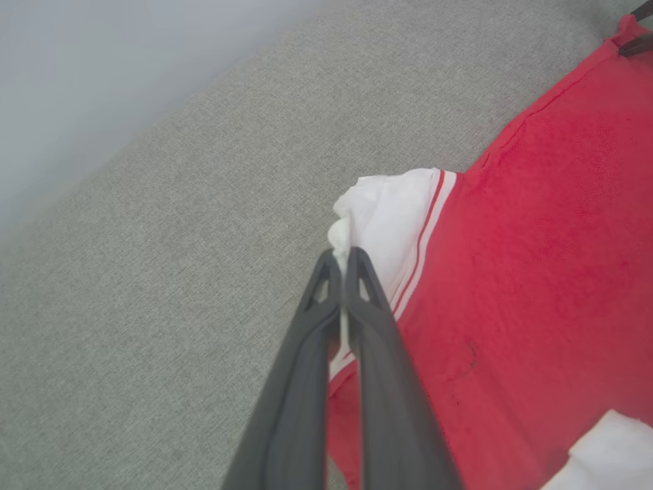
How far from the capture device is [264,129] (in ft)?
0.905

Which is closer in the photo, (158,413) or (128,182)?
(158,413)

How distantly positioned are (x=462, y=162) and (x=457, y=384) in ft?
0.498

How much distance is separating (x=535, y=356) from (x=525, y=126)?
165mm

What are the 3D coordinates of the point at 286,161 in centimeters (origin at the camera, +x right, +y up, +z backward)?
(-3.0, 6.5, -25.9)

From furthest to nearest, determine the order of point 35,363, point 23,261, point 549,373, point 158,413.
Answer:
1. point 23,261
2. point 35,363
3. point 158,413
4. point 549,373

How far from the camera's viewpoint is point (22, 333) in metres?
0.250

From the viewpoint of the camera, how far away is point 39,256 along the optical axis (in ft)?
0.908

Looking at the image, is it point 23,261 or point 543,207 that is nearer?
point 543,207

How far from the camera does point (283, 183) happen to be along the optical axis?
9.91 inches

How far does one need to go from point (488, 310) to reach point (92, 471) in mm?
257

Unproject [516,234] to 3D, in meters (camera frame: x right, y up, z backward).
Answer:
(0.127, 0.007, -0.210)

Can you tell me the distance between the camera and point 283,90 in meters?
0.291

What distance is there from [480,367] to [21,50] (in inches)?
19.51

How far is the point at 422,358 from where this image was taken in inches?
7.65

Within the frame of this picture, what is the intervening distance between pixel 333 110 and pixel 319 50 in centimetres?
8.0

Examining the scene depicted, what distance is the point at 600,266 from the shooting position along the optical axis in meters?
0.197

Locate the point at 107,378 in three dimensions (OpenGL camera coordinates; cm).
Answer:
(-13.9, -8.5, -22.4)

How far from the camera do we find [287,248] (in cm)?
23.3

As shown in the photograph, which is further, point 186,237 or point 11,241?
point 11,241

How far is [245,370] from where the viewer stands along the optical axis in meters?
0.211

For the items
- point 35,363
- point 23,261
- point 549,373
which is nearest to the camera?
point 549,373

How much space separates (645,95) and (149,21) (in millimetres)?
507
